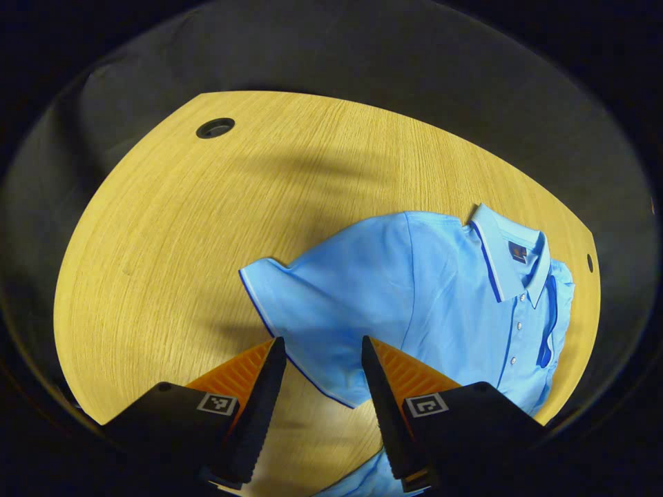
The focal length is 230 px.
- Need to know if the surface at 169,118 is further from the camera than the wooden table at 175,228.
a) Yes b) No
- a
- Need to know if the surface at 454,271 is further from the camera than the surface at 321,326.
a) Yes b) No
- a
- Need to know if the surface at 463,389 is further from the camera than the surface at 199,218.
a) No b) Yes
- a
